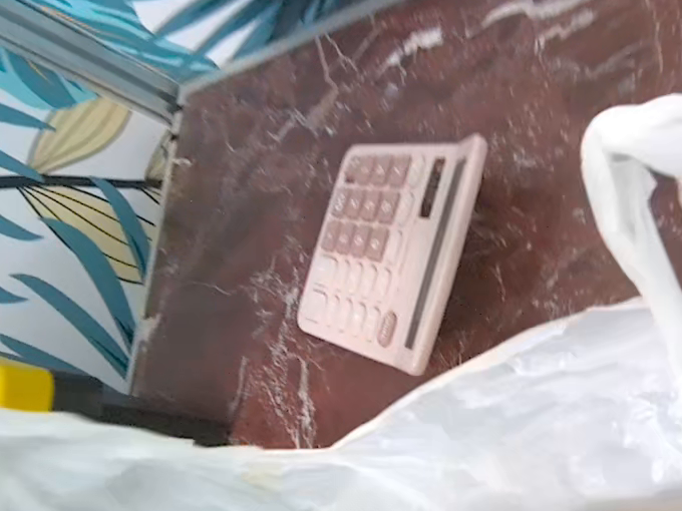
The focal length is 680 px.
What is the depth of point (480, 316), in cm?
36.8
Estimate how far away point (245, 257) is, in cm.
51.8
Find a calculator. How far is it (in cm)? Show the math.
Pixel: (407, 189)
Endpoints: (357, 351), (421, 144)
Span in pixels = √((421 - 357)² + (351 - 144)²) = 217 px
Physical span ≈ 11.8 cm
Distance from the camera = focal length · physical span / span in pixels = 680 · 11.8 / 217 = 37.0 cm
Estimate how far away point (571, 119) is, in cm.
36.3
